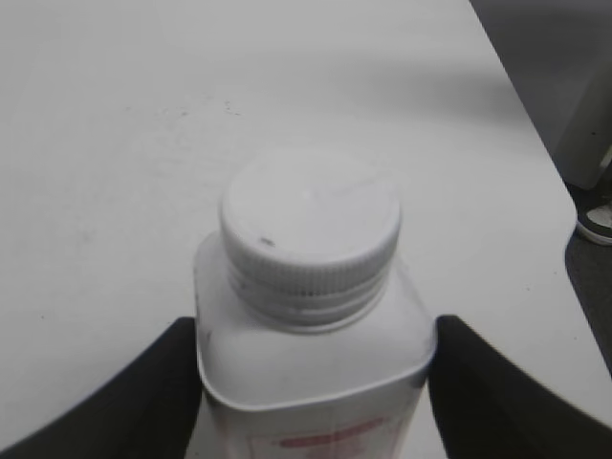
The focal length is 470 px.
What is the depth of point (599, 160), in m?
0.845
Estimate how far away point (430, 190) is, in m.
0.289
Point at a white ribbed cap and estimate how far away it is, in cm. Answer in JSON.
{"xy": [311, 219], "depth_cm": 9.6}
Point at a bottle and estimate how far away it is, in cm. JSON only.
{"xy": [317, 332], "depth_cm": 9.8}
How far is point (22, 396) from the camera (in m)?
0.192
